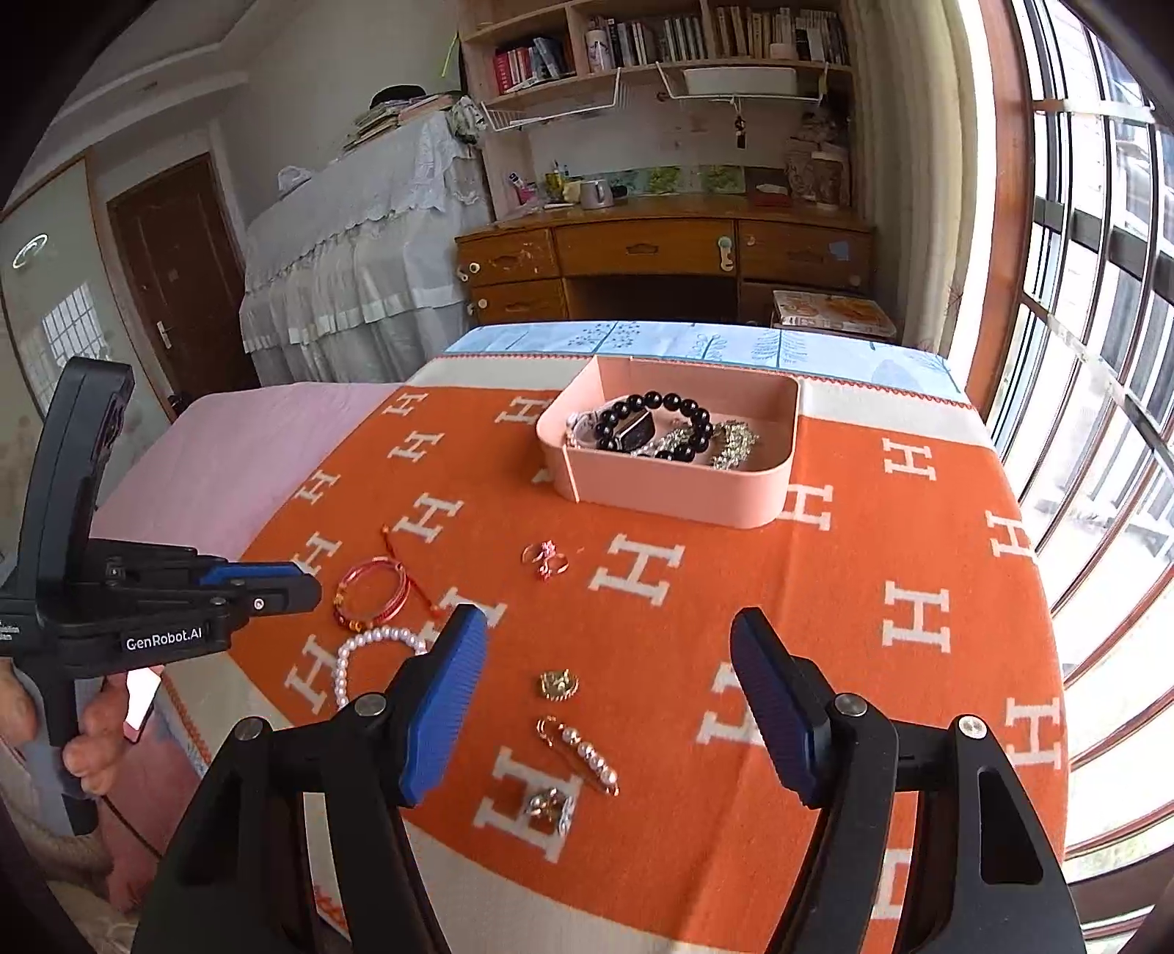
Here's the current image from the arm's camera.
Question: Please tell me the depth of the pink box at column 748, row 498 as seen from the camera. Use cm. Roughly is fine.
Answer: 26 centimeters.

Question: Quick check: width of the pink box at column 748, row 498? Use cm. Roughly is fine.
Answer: 19 centimeters.

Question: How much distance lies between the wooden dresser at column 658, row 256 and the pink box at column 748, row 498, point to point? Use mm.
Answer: 998 millimeters.

